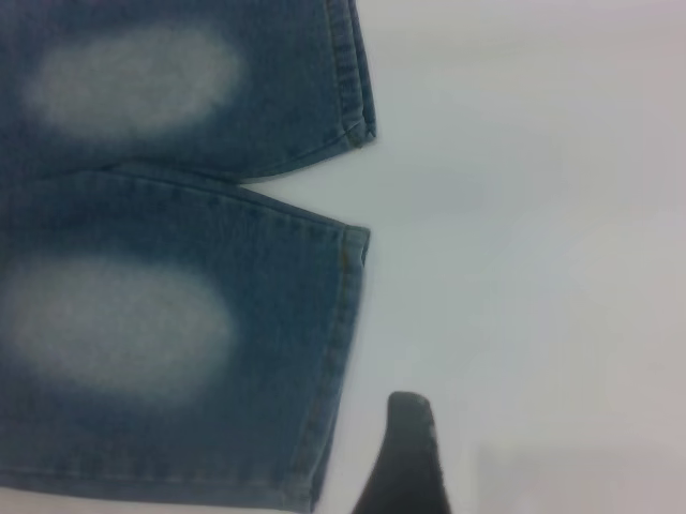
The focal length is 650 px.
Input: Please report the distance between the lens and point x=623, y=348. Answer in millimetres. Reply in plain English.
Output: 419mm from the camera.
Input: Estimate the real-world distance between point x=148, y=362 and point x=192, y=295. Answer in millimetres. Reply in plain English.
Output: It's about 54mm.
Input: From where this photo was taken, how far away is point x=357, y=59 in millimetres? Reply in plain English.
Output: Approximately 502mm.
Input: which one closer to camera, point x=519, y=34 or point x=419, y=365? Reply in plain English.
Output: Point x=419, y=365 is nearer the lens.
Input: Range to point x=192, y=295 in millimetres? Reply in plain English.
Output: The camera is 457mm from point x=192, y=295.
Input: distance camera point x=94, y=215
Answer in millimetres. Reply in plain English.
Output: I'd estimate 473mm.
Input: Work out how far point x=94, y=215 is from point x=419, y=365. Answer in millimetres. Reply in plain English.
Output: Roughly 254mm in a straight line.
Input: Quick check: how far is point x=519, y=34 from point x=357, y=59 in millimetres? Reply in plain English.
Output: 123mm or so.
